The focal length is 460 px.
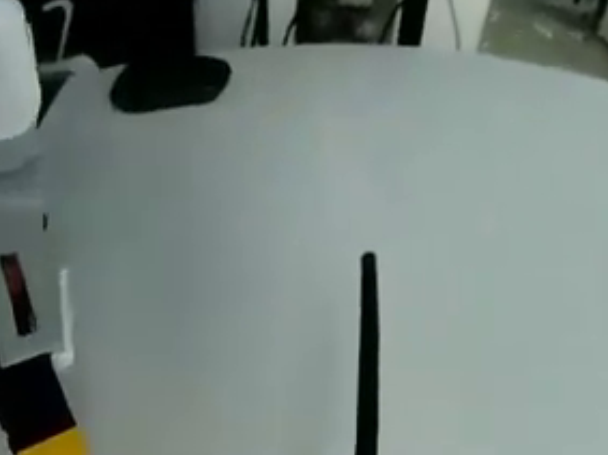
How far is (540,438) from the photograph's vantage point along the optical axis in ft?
0.54

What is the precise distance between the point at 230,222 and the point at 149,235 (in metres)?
0.05

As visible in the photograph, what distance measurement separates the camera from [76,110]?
36.1 centimetres

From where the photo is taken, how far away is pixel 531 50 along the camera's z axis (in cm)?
247.7

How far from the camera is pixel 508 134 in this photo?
0.34 meters

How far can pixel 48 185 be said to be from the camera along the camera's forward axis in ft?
0.94

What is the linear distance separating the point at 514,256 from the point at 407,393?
0.11 metres

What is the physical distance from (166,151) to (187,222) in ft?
0.26

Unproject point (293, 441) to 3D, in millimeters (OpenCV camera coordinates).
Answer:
(-5, 84, 166)

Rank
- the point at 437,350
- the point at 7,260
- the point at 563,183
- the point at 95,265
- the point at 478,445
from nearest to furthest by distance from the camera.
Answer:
the point at 7,260 → the point at 478,445 → the point at 437,350 → the point at 95,265 → the point at 563,183

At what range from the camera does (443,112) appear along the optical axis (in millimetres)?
355

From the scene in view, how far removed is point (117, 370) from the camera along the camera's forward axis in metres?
0.19

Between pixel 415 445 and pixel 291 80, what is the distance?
312 mm

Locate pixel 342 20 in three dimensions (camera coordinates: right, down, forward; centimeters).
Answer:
(17.7, -110.9, 222.6)

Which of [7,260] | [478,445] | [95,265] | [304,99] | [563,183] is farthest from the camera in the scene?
[304,99]

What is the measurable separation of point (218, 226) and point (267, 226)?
0.091 ft

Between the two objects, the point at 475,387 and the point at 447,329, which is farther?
the point at 447,329

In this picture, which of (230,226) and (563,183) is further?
(563,183)

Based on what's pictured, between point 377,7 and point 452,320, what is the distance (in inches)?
85.94

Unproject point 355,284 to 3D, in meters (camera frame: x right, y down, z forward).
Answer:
(0.026, 0.028, 0.224)

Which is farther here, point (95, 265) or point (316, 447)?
point (95, 265)

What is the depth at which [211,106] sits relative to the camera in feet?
1.15

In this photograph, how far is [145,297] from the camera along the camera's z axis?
21.7cm
